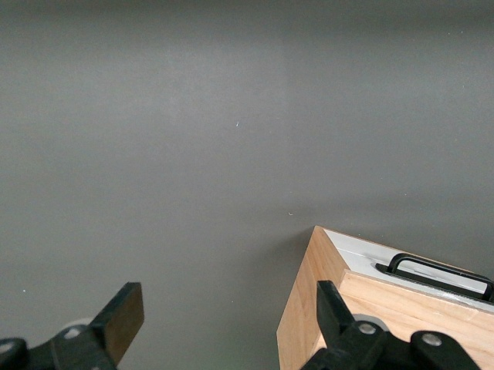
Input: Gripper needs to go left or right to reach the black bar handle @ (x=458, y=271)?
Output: right
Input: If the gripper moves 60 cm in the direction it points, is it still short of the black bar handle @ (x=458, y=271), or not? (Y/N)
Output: N
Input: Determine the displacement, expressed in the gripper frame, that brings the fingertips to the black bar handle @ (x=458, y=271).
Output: 32.4 cm to the right / 8.7 cm down / 27.4 cm forward
